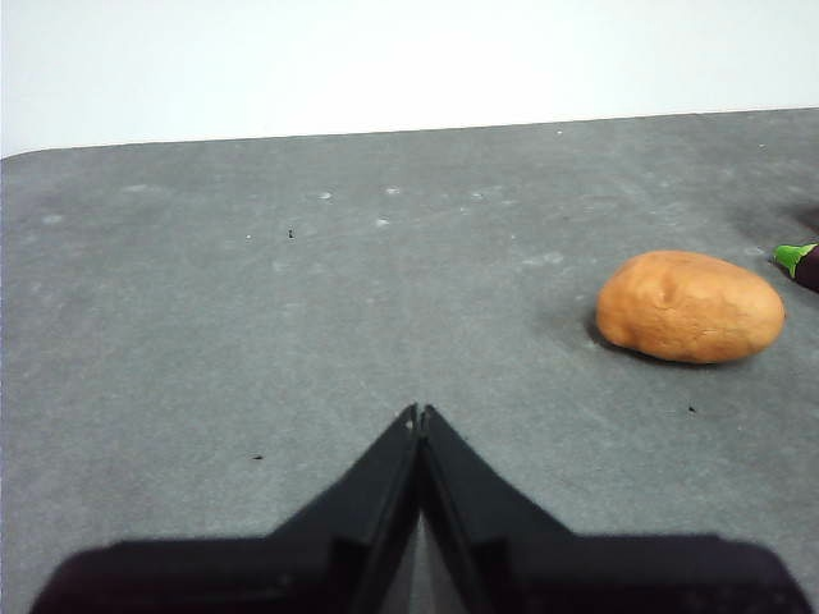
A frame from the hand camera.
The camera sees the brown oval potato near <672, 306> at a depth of 30.3cm.
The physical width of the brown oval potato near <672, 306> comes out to 6.0cm.
